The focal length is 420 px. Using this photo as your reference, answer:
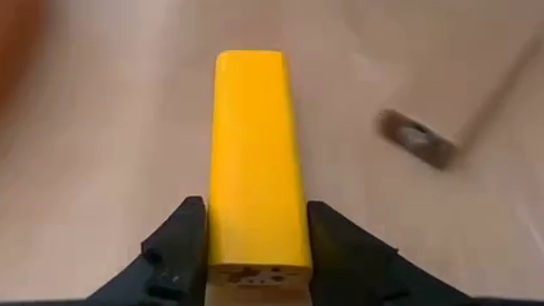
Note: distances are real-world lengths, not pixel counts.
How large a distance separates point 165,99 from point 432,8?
0.376ft

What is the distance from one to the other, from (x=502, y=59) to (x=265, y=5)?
91mm

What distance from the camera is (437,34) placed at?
0.170m

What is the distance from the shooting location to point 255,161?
10.3 centimetres

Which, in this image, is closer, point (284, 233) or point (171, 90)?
point (284, 233)

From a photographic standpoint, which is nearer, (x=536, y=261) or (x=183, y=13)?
(x=536, y=261)

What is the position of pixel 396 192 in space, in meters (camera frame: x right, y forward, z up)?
(0.038, 0.134, -0.012)

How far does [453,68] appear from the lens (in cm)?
14.2

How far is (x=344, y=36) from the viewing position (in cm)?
16.9

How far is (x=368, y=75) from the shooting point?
158 mm

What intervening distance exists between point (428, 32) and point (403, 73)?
0.083ft

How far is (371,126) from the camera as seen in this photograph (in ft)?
0.480

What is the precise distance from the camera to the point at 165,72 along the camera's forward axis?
0.520ft

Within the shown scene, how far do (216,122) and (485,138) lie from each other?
0.298ft

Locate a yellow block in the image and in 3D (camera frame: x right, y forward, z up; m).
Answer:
(255, 165), at (-0.004, 0.102, -0.003)

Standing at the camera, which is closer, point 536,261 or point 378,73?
point 536,261

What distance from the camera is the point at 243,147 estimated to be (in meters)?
0.106

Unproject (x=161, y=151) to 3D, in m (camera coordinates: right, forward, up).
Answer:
(-0.038, 0.140, 0.001)
